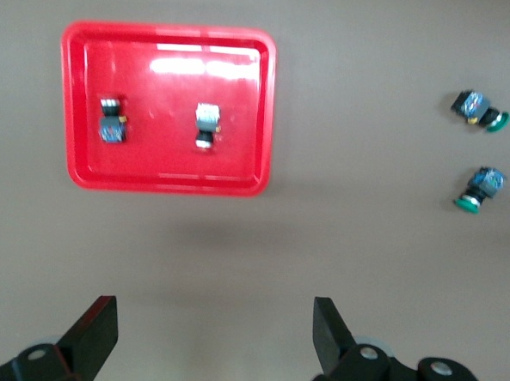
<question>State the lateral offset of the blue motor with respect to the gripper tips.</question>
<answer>188mm left</answer>
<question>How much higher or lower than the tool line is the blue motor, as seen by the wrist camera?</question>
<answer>120mm up</answer>
